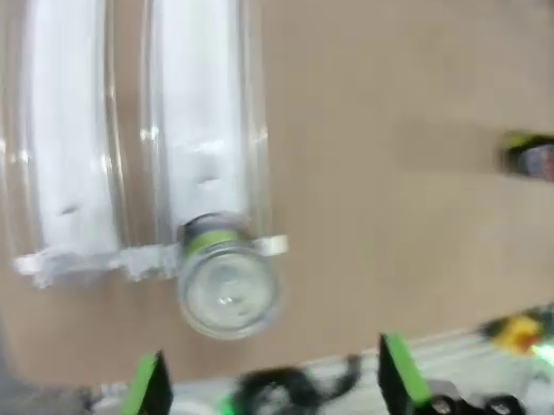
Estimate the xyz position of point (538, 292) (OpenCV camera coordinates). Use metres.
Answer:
(0.384, 0.117, 0.467)

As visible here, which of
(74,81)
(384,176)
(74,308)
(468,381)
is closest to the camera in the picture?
(74,81)

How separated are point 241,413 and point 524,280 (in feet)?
1.49

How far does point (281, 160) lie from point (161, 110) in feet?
0.37

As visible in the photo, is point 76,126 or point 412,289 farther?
point 412,289

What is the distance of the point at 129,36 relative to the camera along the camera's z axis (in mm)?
289

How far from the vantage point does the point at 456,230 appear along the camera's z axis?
406 mm

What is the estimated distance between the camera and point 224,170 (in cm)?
32.6

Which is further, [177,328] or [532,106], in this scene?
[532,106]

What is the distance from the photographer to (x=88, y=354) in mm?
336

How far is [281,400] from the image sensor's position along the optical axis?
52.4cm

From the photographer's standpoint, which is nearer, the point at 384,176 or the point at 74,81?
the point at 74,81

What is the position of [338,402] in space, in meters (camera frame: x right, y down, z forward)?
(0.106, 0.321, 0.580)

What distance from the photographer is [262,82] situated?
32.9 cm

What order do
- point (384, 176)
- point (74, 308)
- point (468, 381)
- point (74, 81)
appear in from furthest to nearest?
point (468, 381) > point (384, 176) > point (74, 308) > point (74, 81)

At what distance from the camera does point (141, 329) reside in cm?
34.3

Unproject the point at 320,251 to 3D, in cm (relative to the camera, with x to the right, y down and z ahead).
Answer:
(4.2, 4.2, 37.0)

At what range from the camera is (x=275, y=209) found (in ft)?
1.16

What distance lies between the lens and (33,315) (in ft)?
1.03

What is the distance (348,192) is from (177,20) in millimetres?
220

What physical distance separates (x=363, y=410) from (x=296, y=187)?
0.46 meters

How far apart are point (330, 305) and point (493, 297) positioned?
0.775 ft

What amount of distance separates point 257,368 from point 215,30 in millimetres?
330
